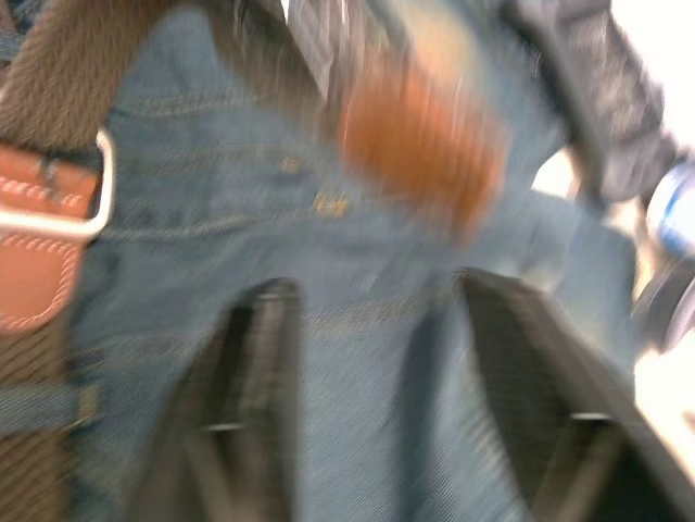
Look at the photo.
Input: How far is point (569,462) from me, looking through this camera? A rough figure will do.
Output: 0.06 meters.
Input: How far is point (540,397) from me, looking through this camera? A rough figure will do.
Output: 0.06 meters.
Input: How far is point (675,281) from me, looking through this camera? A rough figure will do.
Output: 0.38 meters.
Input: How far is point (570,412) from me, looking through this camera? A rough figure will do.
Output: 0.06 meters.
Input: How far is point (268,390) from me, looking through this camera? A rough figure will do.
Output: 0.06 meters.
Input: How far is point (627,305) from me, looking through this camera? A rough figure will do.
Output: 0.38 meters.
